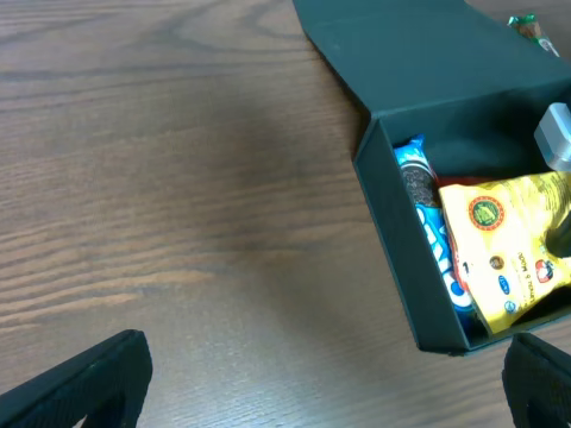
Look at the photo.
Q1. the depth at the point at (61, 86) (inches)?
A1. I'd estimate 14.9 inches.

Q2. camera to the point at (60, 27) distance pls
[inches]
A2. Depth: 15.7 inches.

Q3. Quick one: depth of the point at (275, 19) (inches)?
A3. It's roughly 16.3 inches from the lens.

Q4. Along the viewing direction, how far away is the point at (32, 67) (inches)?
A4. Around 15.1 inches.

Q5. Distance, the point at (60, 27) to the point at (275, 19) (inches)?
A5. About 8.3 inches apart.

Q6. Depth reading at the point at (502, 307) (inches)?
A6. 10.7 inches, roughly.

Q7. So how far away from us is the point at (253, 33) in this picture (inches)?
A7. I'd estimate 16.1 inches.

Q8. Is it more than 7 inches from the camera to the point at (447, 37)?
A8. Yep

